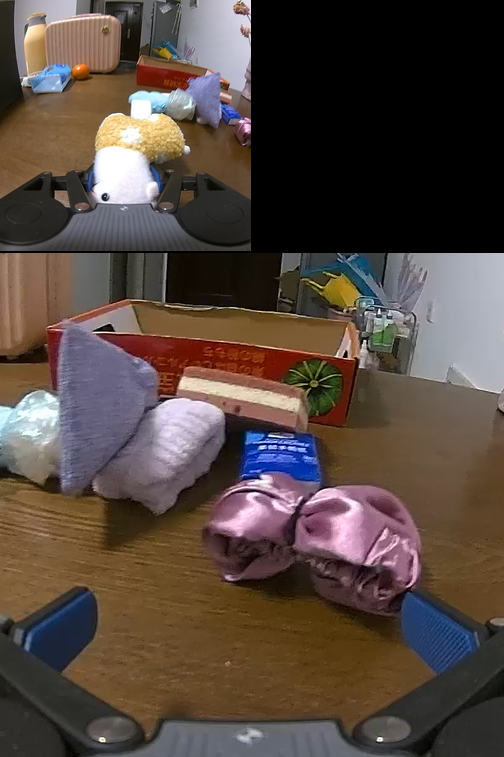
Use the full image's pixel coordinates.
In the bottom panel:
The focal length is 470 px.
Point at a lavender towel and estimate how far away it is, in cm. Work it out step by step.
Pixel: (168, 456)
Opposite edges: (134, 433), (196, 481)
Size in pixels = sqrt((196 - 134)^2 + (481 - 433)^2) = 78 px
Physical size ≈ 5.3 cm
Distance from the camera = focal length * physical size / size in pixels = 470 * 5.3 / 78 = 31.9 cm
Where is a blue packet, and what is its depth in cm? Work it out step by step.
Pixel: (282, 456)
Opposite edges: (241, 455), (320, 460)
Size in pixels = sqrt((320 - 241)^2 + (460 - 455)^2) = 79 px
Physical size ≈ 5.5 cm
Distance from the camera = focal length * physical size / size in pixels = 470 * 5.5 / 79 = 32.7 cm
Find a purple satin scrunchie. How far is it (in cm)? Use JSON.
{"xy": [312, 538], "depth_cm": 21.0}
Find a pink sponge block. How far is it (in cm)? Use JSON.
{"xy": [243, 396], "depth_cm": 35.1}
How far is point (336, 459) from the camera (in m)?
0.39
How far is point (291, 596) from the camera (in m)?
0.24
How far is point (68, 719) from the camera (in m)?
0.06
